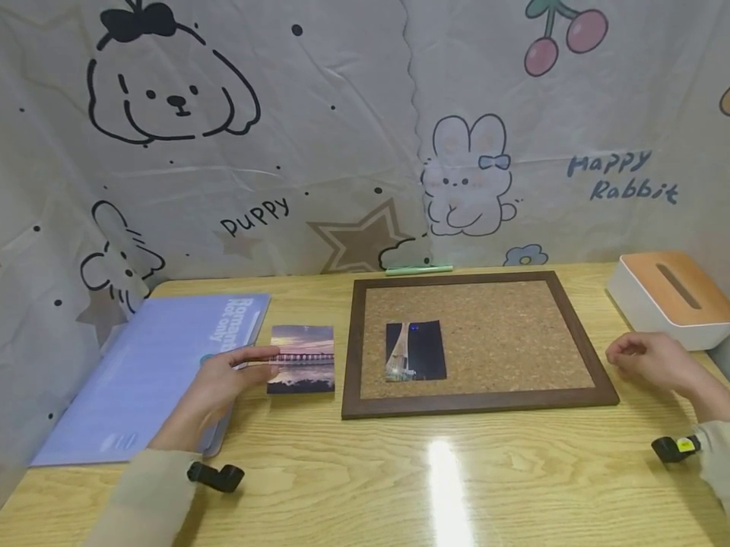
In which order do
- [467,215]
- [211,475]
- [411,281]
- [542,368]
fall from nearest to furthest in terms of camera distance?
[211,475] < [542,368] < [467,215] < [411,281]

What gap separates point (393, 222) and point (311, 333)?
10.51 inches

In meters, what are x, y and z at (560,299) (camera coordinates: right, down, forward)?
(0.361, 0.052, 0.651)

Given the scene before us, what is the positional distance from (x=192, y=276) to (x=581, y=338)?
2.492 ft

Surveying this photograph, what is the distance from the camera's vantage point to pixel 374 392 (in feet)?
1.825

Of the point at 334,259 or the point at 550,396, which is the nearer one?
the point at 550,396

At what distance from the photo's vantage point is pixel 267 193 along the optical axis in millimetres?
662

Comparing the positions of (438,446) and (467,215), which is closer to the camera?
(438,446)

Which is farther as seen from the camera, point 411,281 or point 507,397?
point 411,281

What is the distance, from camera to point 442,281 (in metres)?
0.737

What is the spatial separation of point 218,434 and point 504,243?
0.593 m

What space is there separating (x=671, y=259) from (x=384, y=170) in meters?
0.522

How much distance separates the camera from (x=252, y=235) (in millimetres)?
738

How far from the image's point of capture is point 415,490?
0.461m

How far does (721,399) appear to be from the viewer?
0.373 metres

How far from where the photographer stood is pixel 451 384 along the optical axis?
1.810ft

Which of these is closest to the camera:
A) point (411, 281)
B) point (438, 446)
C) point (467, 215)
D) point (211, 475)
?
point (211, 475)

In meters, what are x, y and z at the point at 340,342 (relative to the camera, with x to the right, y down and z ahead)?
(-0.039, 0.129, 0.636)

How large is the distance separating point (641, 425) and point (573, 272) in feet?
1.104

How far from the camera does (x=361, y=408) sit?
21.31 inches

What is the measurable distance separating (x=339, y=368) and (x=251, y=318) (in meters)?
0.215

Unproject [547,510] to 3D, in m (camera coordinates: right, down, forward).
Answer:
(0.217, 0.316, 0.422)

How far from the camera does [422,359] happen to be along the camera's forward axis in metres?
0.591
